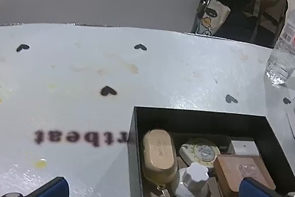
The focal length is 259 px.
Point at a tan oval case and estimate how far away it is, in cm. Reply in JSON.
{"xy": [159, 156], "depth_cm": 31.1}
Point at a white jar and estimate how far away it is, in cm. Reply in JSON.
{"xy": [193, 180], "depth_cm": 30.0}
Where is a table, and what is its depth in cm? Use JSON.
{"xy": [50, 92], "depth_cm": 40.9}
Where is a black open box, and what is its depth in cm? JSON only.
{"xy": [135, 143], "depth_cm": 28.7}
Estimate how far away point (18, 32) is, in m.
0.52
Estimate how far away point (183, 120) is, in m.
0.35
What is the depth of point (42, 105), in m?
0.39
